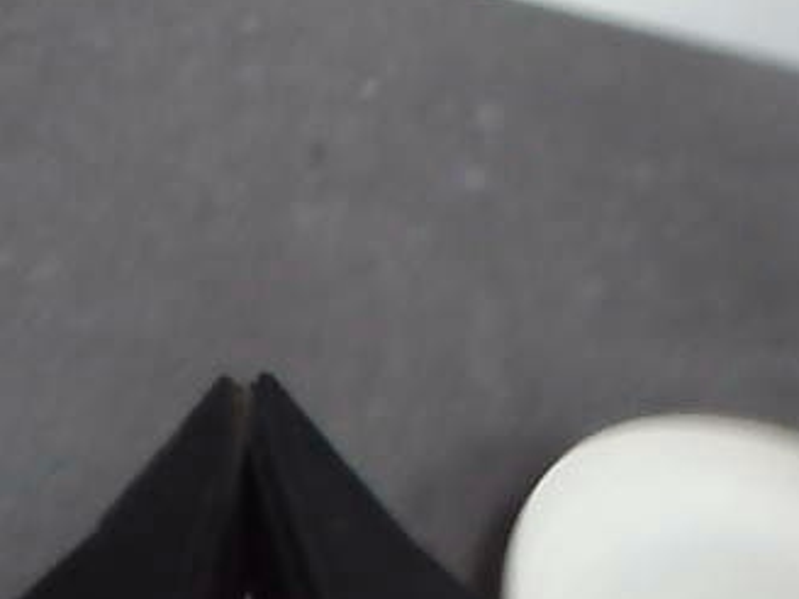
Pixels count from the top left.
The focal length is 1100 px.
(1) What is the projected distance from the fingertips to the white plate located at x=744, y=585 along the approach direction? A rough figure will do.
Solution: 16 centimeters from the fingertips.
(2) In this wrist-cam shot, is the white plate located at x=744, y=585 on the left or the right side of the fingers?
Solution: right
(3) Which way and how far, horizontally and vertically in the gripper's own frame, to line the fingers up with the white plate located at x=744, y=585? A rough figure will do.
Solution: Go 15 centimeters right and 17 centimeters down.
